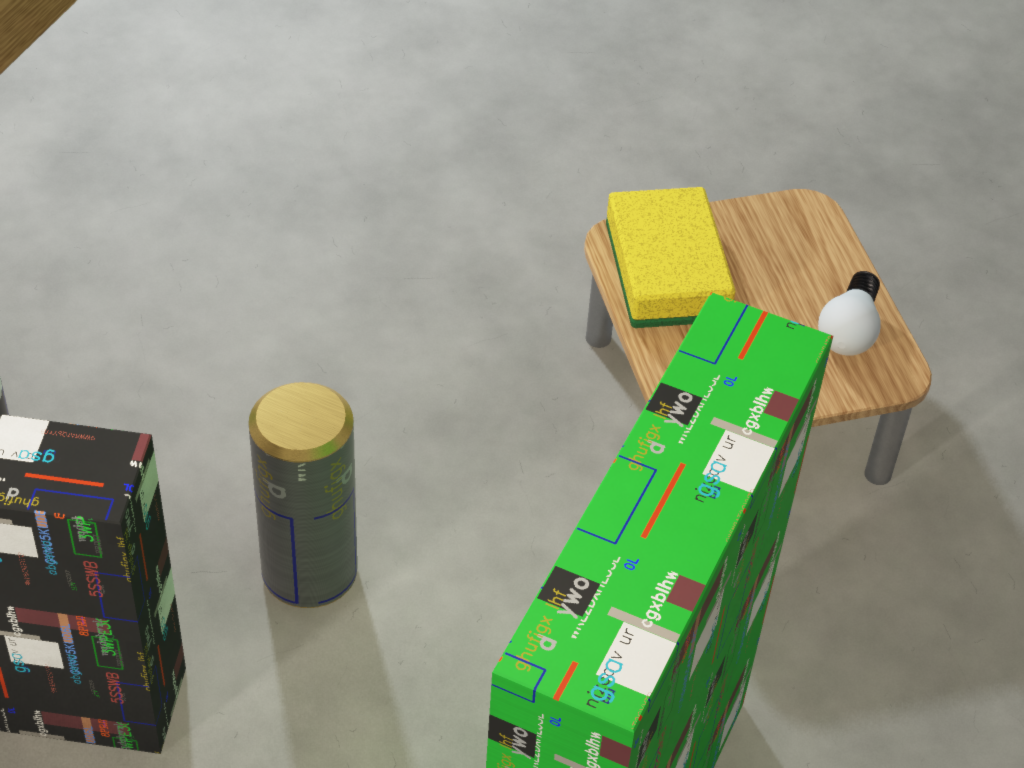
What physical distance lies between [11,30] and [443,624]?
183.1cm

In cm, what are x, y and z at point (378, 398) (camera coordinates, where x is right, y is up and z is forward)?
(-8.1, -0.9, 116.3)

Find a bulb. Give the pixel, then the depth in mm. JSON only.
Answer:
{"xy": [853, 316], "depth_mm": 1060}

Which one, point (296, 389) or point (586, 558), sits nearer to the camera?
point (586, 558)

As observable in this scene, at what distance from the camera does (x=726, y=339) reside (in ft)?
2.657

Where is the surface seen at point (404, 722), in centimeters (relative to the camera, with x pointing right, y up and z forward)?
(-5.6, -17.8, 101.2)

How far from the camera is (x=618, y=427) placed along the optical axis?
1.156m

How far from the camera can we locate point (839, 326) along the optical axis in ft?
3.481

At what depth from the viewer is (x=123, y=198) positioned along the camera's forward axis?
4.166ft

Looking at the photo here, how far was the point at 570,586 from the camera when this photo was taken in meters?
0.721

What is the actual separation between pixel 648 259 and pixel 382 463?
196mm

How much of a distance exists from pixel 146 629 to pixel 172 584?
0.047m

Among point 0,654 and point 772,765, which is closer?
point 0,654

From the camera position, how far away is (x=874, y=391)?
3.499 feet

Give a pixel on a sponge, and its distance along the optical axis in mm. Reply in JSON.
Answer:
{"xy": [666, 254], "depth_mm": 1095}

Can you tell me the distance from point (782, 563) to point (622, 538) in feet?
1.231

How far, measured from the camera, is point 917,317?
4.031 feet

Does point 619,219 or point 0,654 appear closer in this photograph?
point 0,654

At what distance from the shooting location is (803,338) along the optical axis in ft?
2.665
